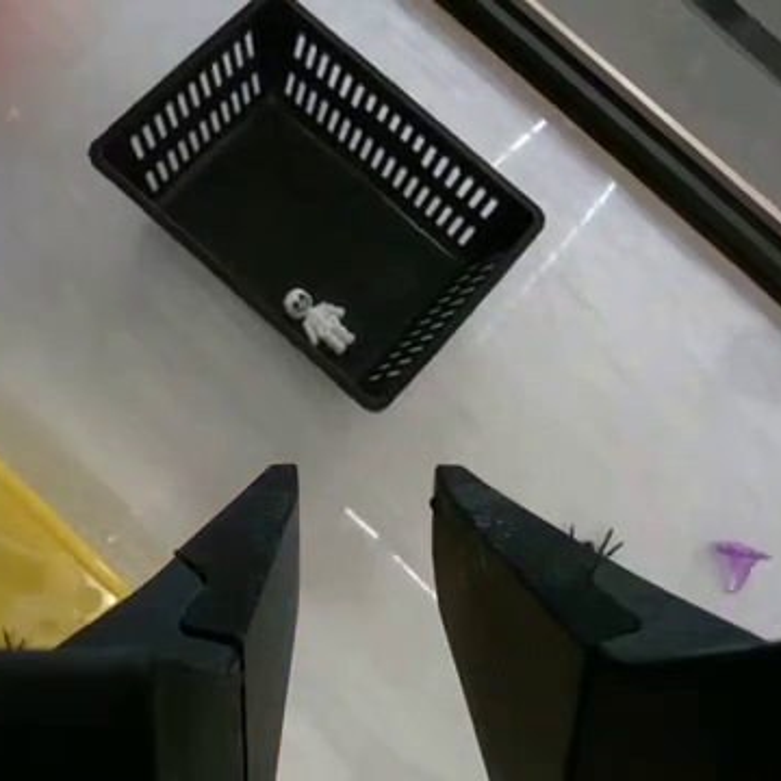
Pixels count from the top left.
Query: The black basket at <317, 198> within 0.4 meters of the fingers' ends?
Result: yes
